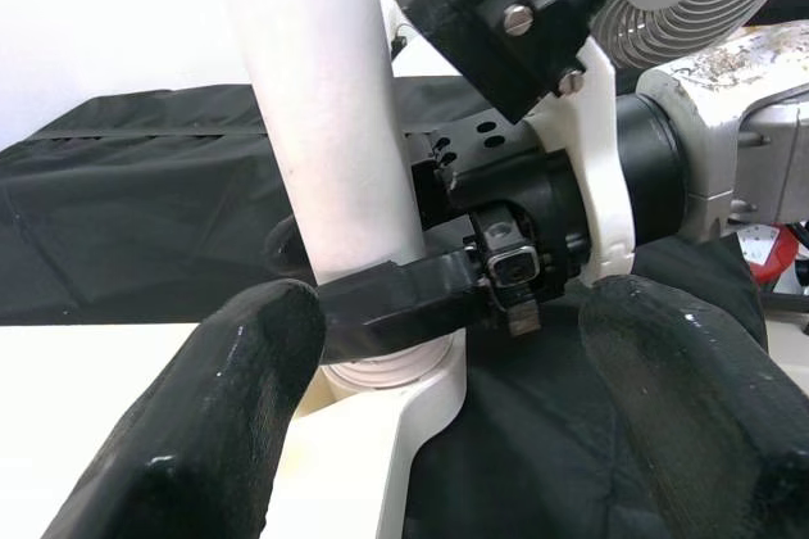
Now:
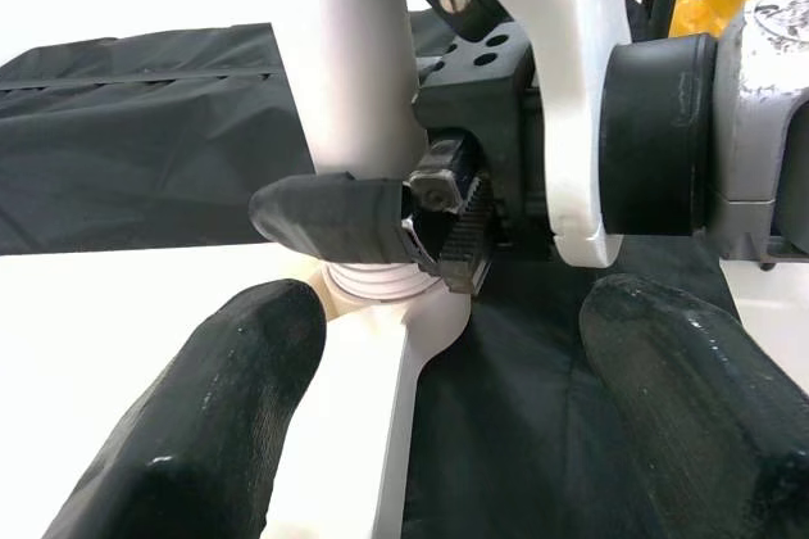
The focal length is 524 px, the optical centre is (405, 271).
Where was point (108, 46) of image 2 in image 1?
[162, 99]
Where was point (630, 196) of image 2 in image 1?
moved
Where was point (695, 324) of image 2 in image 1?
on the gripper
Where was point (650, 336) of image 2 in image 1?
on the gripper
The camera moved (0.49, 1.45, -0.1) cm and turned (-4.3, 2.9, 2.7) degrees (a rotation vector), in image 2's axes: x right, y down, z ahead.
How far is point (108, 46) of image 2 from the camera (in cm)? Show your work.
Match in image 1: (162, 99)
Lens distortion: small
Without the rotation = (162, 99) rotated by (4.3, -2.9, -2.7) degrees = (112, 62)
Disparity in y = 62 - 46 = 16 px
Pixels from centre = 62 - 271 = -209 px
Depth = (focal length * move down - pixels from centre * move ahead) / disparity = (524 * 1.45 - (-209) * (-0.1)) / 16 = (759.8 - 20.9) / 16 = 738.9 / 16 = 46.2 cm
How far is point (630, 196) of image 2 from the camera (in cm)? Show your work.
Match in image 1: it moved, so can't triangulate
Depth: about 10.8 cm
